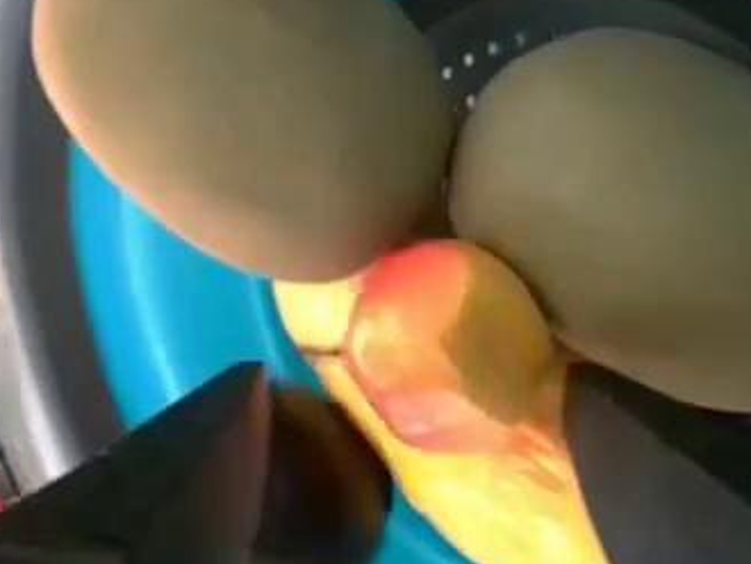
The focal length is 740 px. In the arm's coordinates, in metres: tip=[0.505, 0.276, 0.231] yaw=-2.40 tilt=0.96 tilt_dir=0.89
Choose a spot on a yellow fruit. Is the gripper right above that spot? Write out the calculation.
Yellow fruit: pixel (474, 415)
Going straight down, the gripper lands at: (422, 401)
Offset right in the image ≈ 0.008 m
Offset up in the image ≈ 0.001 m
Image right, in the arm's axes = (cos(yaw), sin(yaw)) = (cos(-2.40), sin(-2.40)) = (-0.737, -0.675)
Image up, in the arm's axes = (-sin(yaw), cos(yaw)) = (0.675, -0.737)
Move = offset right × image right + offset up × image up = 0.008 × (-0.737, -0.675) + 0.001 × (0.675, -0.737) = (-0.005, -0.006) m
Target = tip + move = (0.505, 0.276) + (-0.005, -0.006) = (0.500, 0.270) m
Length of the move = √((-0.005)² + (-0.006)²) = 0.008 m
Lined up (within 0.02 m)? 0.008 < 0.02, so yes
